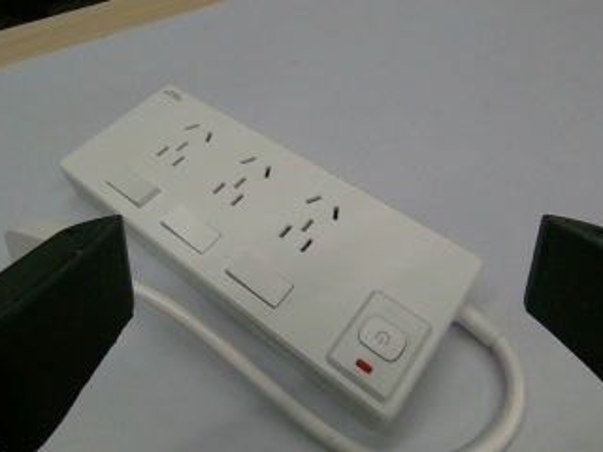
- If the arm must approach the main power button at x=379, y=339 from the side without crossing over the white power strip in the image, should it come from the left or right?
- right
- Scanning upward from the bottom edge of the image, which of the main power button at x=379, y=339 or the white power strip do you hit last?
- the white power strip
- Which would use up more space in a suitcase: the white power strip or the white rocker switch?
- the white power strip
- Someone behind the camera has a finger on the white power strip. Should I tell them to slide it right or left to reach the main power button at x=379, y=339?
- right
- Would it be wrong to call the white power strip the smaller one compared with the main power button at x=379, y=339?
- yes
